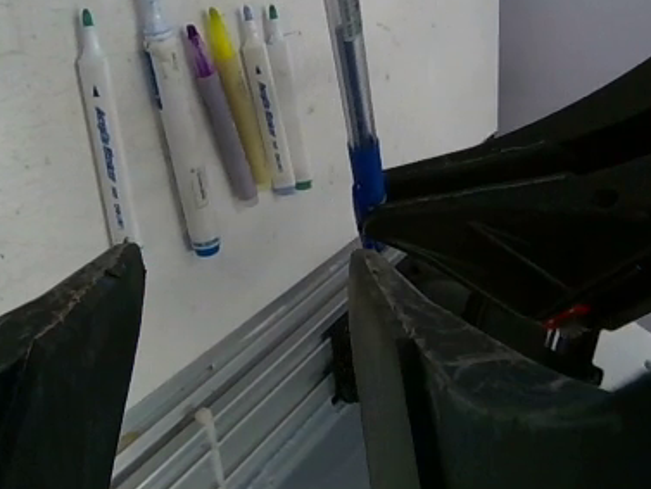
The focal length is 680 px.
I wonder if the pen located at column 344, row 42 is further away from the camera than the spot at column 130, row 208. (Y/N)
N.
